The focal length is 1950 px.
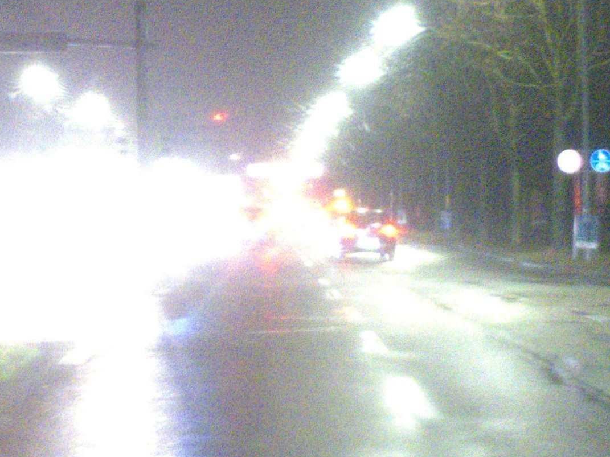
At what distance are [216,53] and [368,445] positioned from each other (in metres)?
29.9

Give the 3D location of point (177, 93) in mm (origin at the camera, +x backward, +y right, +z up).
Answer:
(-42153, -2744, 2909)

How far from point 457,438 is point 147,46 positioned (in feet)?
109

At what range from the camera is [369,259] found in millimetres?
57416

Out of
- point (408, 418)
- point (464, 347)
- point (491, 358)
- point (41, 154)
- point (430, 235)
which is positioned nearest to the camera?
point (408, 418)

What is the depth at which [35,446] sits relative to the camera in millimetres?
12534

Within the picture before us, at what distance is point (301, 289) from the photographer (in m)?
42.3

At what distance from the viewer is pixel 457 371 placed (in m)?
18.1

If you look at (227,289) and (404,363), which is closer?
(404,363)

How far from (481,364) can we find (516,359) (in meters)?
1.64

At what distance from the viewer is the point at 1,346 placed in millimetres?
17974

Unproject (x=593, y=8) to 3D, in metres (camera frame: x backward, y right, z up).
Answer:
(-57.01, 8.42, 6.39)

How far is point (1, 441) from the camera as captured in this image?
12.9m

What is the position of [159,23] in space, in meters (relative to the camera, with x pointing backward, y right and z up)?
(-45.34, -3.37, 4.75)

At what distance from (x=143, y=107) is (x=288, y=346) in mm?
21577

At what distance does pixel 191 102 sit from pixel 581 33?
63.3 feet

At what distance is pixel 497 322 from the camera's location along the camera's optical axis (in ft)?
82.0

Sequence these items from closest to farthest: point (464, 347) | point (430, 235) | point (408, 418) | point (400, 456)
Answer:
point (400, 456), point (408, 418), point (464, 347), point (430, 235)

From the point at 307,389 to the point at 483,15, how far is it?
4113cm

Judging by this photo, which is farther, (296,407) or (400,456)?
(296,407)

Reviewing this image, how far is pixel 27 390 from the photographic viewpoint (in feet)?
50.2

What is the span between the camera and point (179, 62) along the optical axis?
138ft

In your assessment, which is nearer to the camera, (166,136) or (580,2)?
(166,136)
